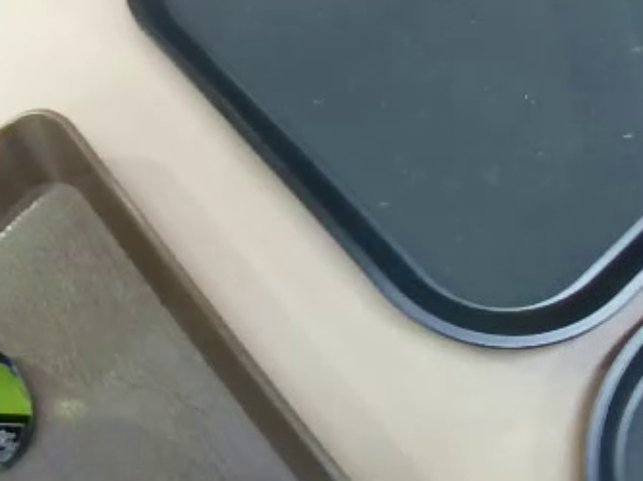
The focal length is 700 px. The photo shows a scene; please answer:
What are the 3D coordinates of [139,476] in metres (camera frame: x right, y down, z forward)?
(-0.068, 0.087, 0.244)

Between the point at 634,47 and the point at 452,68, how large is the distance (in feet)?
0.247

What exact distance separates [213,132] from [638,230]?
167 mm

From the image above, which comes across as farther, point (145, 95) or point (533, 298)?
point (145, 95)

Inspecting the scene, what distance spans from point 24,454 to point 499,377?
18.6cm

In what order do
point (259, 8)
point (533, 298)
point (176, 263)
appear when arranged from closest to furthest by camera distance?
1. point (533, 298)
2. point (176, 263)
3. point (259, 8)

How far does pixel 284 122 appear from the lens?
0.882 ft

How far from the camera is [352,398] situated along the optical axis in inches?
9.52

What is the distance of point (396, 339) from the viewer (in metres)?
0.245

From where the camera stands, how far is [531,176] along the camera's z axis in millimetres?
249

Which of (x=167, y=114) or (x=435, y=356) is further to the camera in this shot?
(x=167, y=114)

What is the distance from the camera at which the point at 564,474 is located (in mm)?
224

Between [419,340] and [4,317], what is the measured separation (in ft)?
0.550

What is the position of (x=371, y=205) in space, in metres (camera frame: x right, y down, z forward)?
(0.018, -0.013, 0.255)

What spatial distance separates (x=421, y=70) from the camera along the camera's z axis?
0.266 meters

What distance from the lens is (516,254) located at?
24.3 centimetres

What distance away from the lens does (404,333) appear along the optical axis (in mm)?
245

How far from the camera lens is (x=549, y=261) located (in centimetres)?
24.1

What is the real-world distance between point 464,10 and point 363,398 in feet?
0.516

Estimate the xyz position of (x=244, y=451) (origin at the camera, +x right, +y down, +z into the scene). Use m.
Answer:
(-0.027, 0.075, 0.240)

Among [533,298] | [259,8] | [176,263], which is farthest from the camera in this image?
[259,8]

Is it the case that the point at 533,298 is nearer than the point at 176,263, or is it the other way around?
the point at 533,298

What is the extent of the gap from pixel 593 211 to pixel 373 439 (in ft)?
0.376
